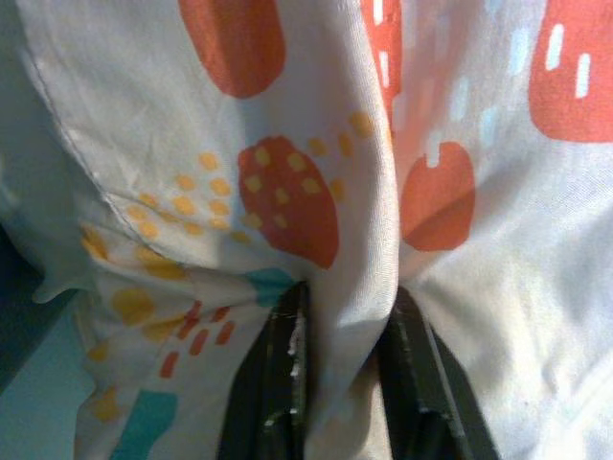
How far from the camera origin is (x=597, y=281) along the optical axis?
0.315 feet

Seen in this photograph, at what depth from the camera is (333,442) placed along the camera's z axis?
0.288 feet

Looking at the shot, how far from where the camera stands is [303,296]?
9.1 centimetres

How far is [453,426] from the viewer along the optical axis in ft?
0.214

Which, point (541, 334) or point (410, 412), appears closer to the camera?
point (410, 412)

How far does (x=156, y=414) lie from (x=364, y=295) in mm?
72

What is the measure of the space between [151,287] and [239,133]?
5.5cm

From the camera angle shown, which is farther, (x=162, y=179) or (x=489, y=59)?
(x=162, y=179)

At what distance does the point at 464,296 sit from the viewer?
95 mm

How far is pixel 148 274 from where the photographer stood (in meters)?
0.113

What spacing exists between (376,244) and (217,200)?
44 mm

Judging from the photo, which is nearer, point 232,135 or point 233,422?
point 233,422

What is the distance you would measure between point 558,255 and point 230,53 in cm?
9.0

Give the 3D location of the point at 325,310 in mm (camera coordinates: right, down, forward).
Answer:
(4, 19, 88)

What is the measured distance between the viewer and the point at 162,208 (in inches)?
3.96

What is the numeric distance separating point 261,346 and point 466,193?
0.056m

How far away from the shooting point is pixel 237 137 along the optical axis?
0.300 feet

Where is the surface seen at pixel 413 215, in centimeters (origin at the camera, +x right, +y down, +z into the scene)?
(2.5, -0.3, 9.2)

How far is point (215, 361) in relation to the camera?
105 mm

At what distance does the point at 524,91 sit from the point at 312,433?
0.086 metres

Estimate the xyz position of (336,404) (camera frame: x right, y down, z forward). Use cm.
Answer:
(0.6, 4.0, 8.8)
